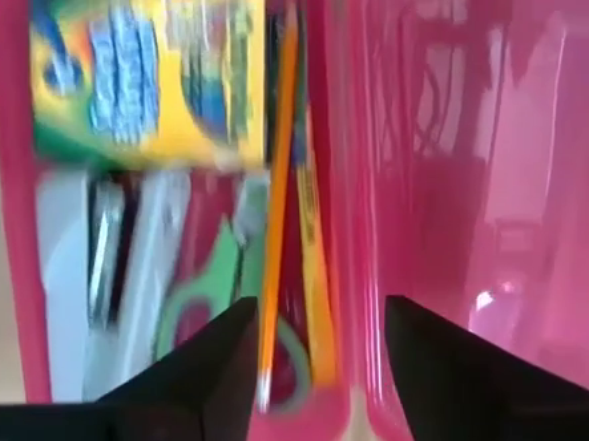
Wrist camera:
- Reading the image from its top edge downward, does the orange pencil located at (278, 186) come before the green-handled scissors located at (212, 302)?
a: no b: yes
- b
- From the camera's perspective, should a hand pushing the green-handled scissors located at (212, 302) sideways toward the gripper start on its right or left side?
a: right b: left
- b
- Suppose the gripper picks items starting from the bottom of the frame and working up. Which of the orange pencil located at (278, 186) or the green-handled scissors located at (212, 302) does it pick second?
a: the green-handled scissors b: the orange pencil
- b
